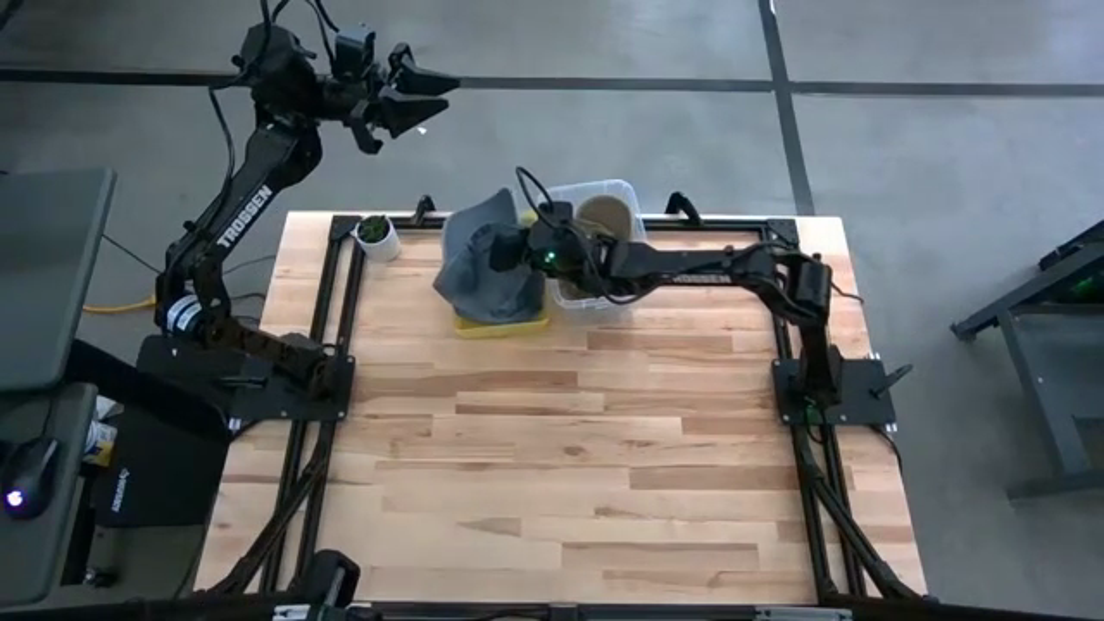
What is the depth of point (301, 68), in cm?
62.9
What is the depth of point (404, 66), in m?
0.683
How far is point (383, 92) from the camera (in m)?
0.636
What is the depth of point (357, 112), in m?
0.607
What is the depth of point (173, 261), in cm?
63.4
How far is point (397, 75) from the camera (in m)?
0.701
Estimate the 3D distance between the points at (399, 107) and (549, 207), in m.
0.271
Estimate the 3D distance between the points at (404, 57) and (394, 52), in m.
0.022
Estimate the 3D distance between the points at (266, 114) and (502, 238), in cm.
34.6
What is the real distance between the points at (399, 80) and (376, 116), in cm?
8.7
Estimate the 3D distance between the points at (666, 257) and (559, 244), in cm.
15.0
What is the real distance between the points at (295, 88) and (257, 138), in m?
0.088
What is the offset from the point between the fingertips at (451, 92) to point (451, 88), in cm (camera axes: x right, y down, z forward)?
-0.3, -1.1, 1.7
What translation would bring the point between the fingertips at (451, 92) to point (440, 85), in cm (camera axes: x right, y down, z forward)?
-1.6, -1.5, 1.6
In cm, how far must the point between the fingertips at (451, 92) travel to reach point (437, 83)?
3.1
